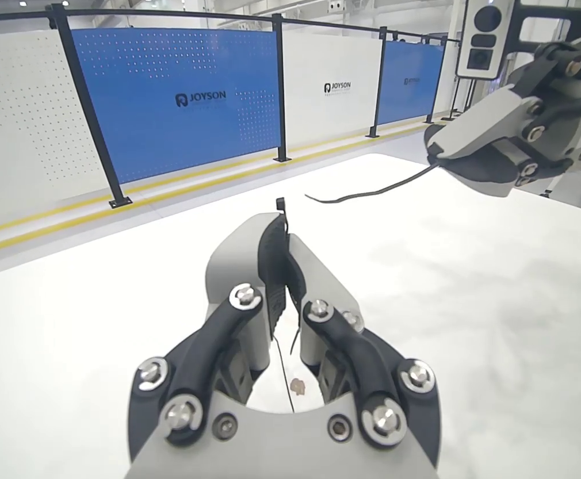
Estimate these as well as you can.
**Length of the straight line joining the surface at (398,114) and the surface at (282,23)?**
Just about 1957 millimeters.

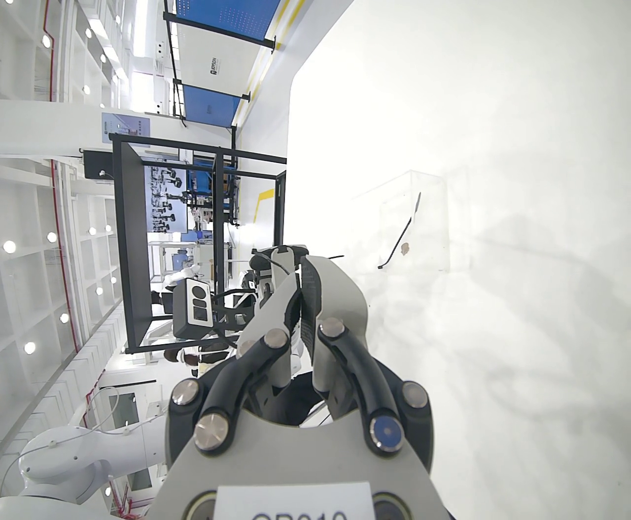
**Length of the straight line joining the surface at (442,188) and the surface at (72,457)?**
Just about 696 millimeters.

